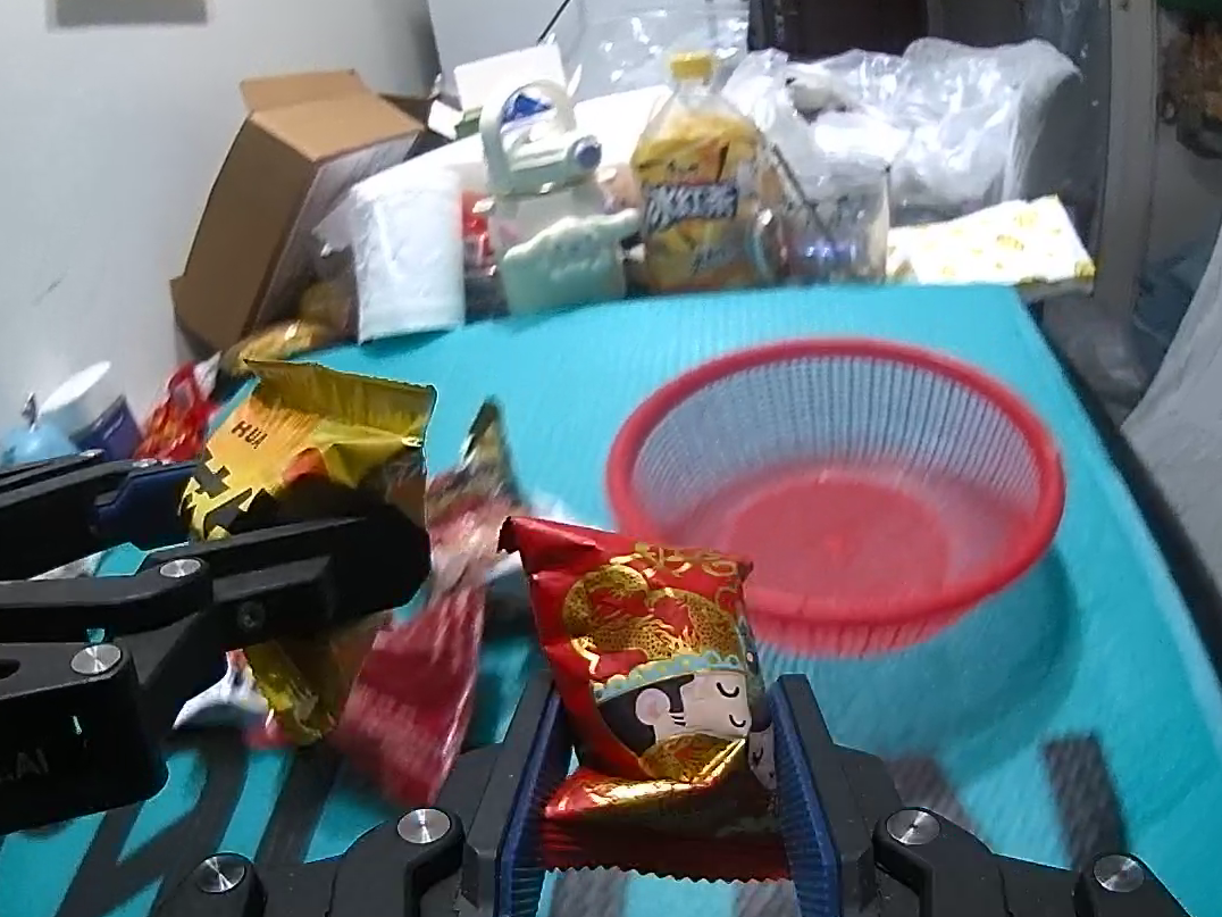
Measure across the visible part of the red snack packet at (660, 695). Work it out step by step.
Physical size ~ 3.0 cm
Edge pixels: (565, 707), (760, 683)
Size in the image = sqrt((760 - 565)**2 + (707 - 683)**2) = 196 px
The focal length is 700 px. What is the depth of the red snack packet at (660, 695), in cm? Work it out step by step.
Distance from the camera = focal length * physical size / size in the image = 700 * 3.0 / 196 = 10.7 cm
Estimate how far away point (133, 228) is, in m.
0.488
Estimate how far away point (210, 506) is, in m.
0.116
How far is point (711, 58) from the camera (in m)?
0.418
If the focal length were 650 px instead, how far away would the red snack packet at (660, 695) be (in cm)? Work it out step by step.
Distance from the camera = focal length * physical size / size in the image = 650 * 3.0 / 196 = 9.9 cm
